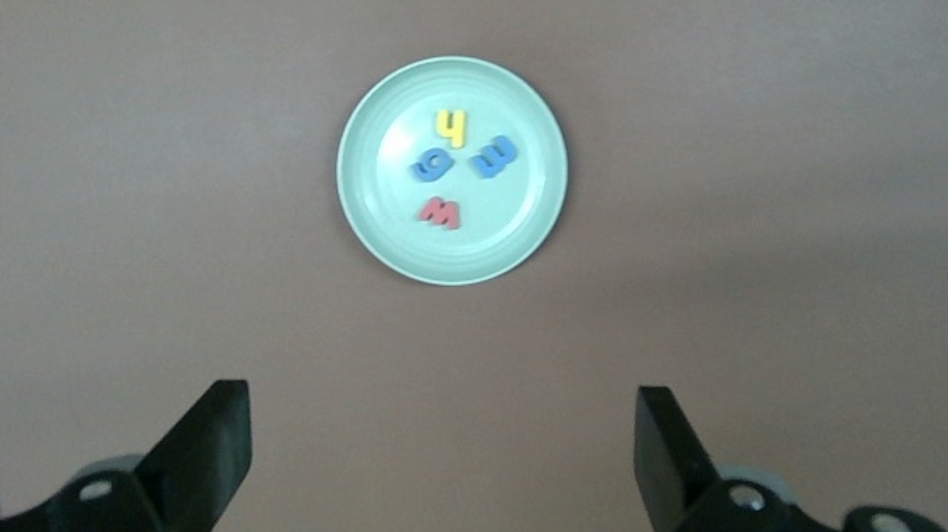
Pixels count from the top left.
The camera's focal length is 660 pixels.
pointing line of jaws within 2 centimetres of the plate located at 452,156 no
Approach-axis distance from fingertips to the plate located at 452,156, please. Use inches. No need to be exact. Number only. 17
